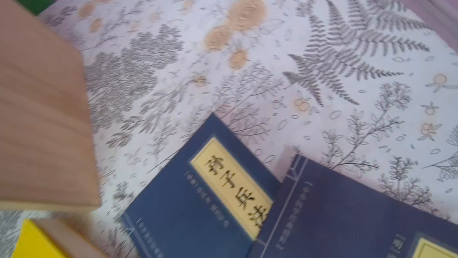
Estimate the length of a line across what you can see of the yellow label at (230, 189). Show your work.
Physical size ≈ 3.1 cm
Endpoints: (220, 199), (248, 174)
Size in pixels = √((248 − 220)² + (199 − 174)²) = 38 px
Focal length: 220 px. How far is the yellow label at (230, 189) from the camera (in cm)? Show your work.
Depth = focal length × physical size / size in pixels = 220 × 3.1 / 38 = 17.9 cm
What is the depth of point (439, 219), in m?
0.130
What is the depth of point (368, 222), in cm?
14.3
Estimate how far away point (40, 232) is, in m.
0.197
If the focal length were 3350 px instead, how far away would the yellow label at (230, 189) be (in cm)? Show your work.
Depth = focal length × physical size / size in pixels = 3350 × 3.1 / 38 = 273.3 cm
